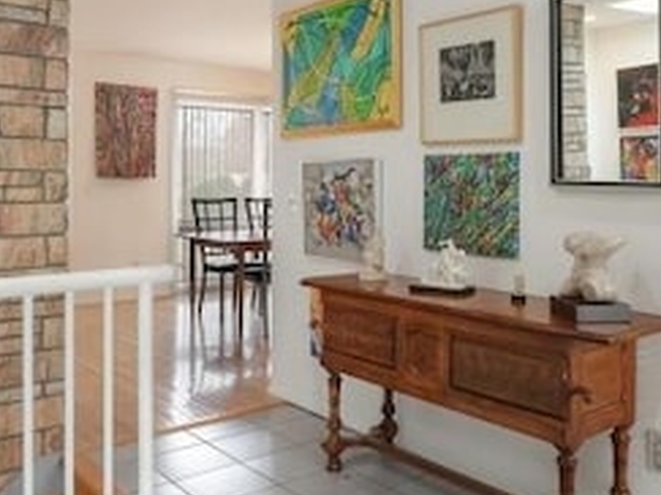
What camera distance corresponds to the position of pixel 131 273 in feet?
8.08

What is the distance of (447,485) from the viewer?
9.79ft

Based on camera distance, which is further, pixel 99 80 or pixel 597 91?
pixel 99 80

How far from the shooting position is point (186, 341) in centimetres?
569

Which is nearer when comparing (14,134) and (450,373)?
(450,373)

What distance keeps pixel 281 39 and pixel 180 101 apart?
155 inches

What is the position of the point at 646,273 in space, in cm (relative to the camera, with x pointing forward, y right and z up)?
(229, 102, -8)

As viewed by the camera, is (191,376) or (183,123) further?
(183,123)

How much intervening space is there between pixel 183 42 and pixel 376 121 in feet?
12.7

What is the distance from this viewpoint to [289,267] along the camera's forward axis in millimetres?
4011

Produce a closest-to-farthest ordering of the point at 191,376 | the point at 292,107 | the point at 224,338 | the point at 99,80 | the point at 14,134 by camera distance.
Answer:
the point at 14,134 < the point at 292,107 < the point at 191,376 < the point at 224,338 < the point at 99,80

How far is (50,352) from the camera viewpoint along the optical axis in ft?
11.1

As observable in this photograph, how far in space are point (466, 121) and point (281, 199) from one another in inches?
57.2

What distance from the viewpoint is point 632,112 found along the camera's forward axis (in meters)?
2.28

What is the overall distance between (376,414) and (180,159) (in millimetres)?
4876

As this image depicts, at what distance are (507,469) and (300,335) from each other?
1.47m

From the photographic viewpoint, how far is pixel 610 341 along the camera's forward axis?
1.98 m

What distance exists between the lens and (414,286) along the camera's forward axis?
2822mm

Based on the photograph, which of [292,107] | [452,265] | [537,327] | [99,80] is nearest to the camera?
[537,327]

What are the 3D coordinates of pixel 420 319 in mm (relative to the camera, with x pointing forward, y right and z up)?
(2593, 324, -247)

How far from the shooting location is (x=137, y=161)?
7.31 meters

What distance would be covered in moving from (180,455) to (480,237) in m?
1.64

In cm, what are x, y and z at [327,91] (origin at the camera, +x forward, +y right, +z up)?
(362, 0, 78)
